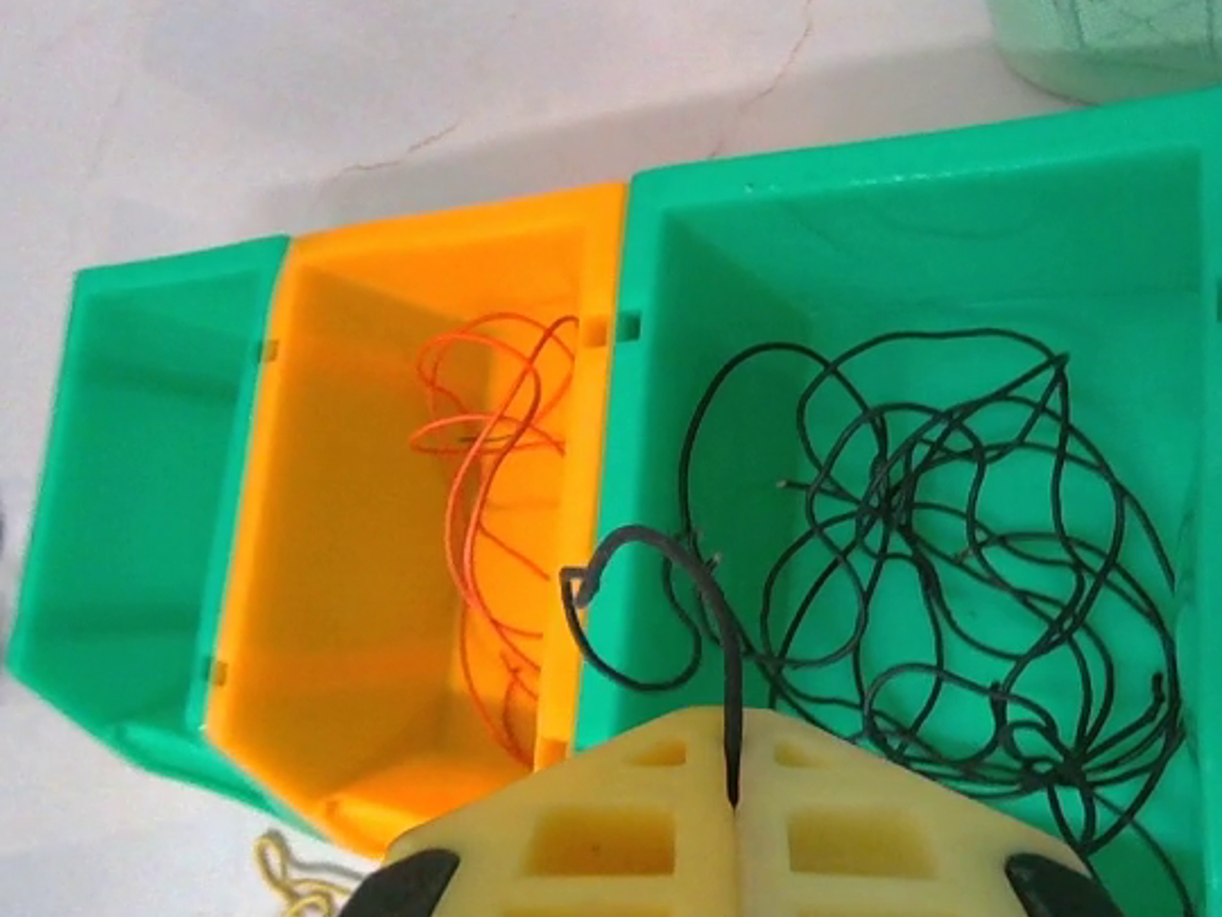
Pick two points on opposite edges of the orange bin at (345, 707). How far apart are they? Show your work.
Real size: about 18.1 cm
Edges: (375, 855), (443, 213)
Size in pixels = sqrt((443 - 375)^2 + (855 - 213)^2) = 646 px
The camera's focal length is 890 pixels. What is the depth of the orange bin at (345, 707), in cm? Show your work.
Depth = focal length * real size / size in pixels = 890 * 18.1 / 646 = 24.9 cm
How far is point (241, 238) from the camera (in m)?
0.403
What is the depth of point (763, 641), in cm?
22.4
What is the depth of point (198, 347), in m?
0.334
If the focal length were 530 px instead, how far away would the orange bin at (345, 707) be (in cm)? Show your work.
Depth = focal length * real size / size in pixels = 530 * 18.1 / 646 = 14.8 cm
